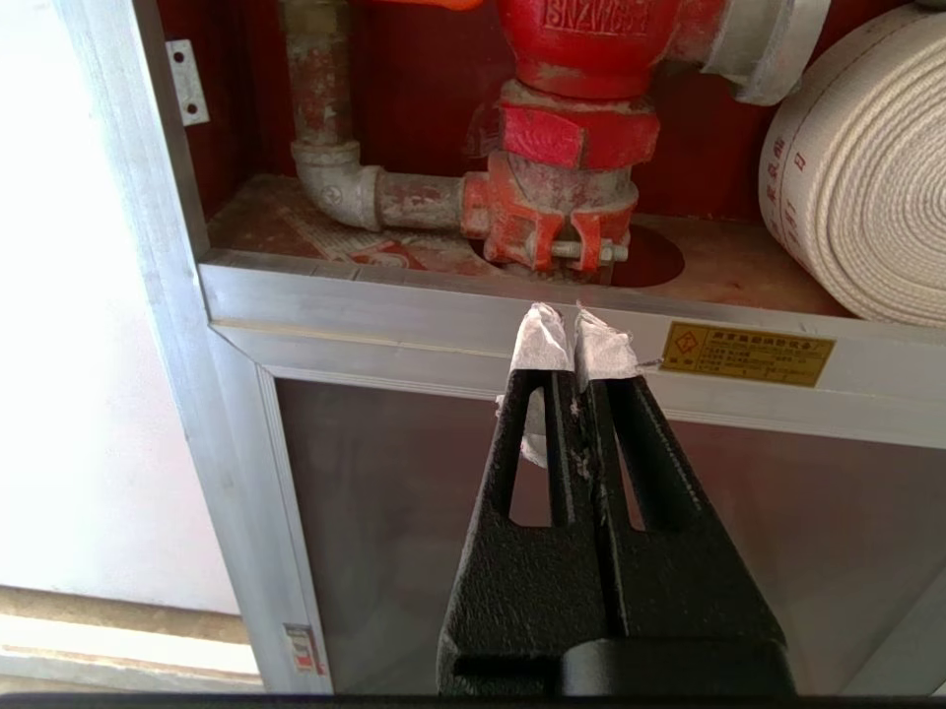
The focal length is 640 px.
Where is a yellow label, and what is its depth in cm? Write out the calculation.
Location: (753, 355)
Opposite edges: (667, 345), (825, 363)
Size in pixels = sqrt((825 - 667)^2 + (363 - 345)^2) = 159 px
Actual size ≈ 8.8 cm
Distance from the camera = focal length * actual size / size in pixels = 640 * 8.8 / 159 = 35.4 cm
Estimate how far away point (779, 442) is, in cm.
38.9
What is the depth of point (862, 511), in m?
0.422
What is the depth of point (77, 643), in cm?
101.2
